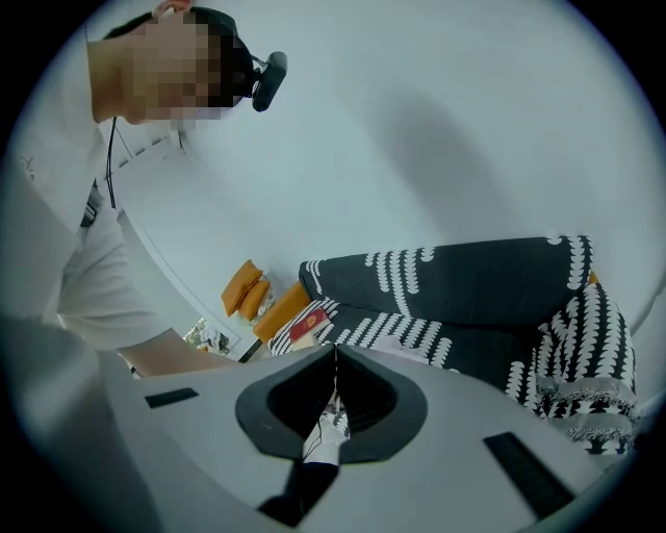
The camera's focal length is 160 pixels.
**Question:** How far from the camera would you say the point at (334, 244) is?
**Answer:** 33.2 inches

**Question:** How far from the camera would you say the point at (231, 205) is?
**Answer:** 58.8 inches

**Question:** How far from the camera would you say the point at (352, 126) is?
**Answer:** 15.4 inches

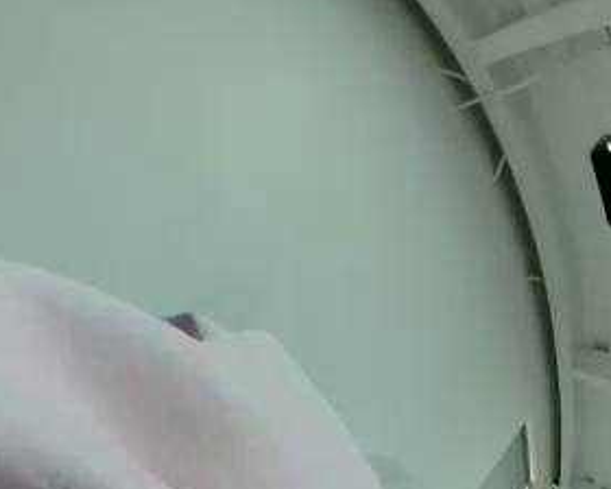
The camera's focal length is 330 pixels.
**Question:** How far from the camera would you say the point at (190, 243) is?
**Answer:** 36.5 inches

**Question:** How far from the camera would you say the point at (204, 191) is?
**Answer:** 37.9 inches

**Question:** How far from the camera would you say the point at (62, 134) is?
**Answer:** 29.8 inches

